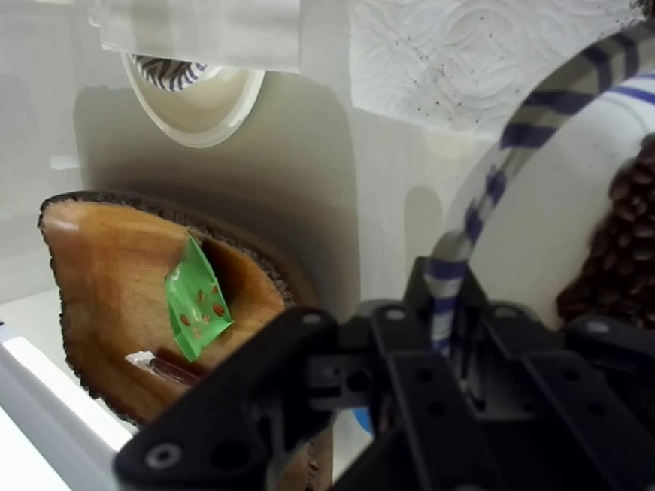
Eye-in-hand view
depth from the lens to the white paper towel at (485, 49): 295 millimetres
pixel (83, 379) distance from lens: 661 millimetres
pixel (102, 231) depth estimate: 620 millimetres
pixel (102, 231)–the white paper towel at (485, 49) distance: 476 millimetres
